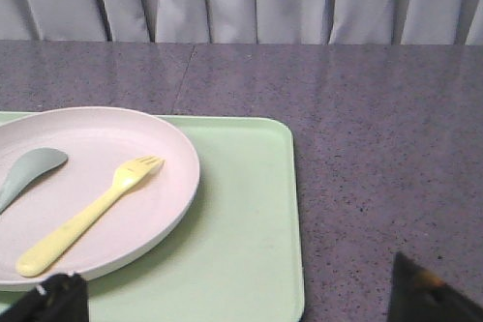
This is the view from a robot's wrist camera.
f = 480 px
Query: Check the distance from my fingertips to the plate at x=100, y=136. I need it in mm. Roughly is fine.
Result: 382 mm
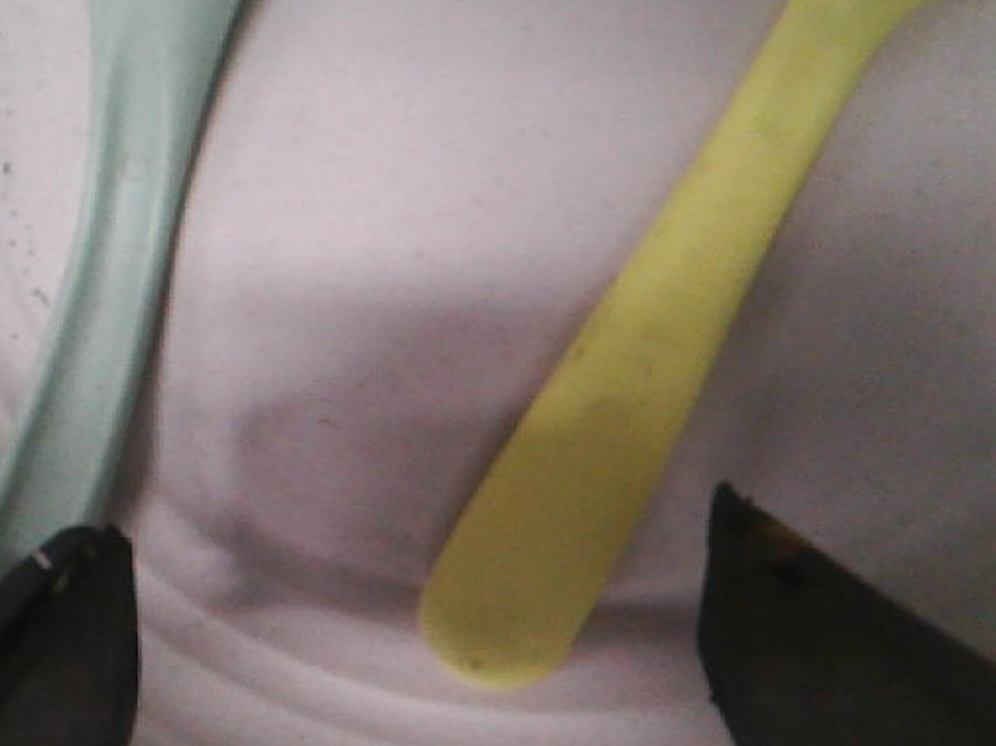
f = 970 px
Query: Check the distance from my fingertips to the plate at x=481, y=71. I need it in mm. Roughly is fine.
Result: 68 mm
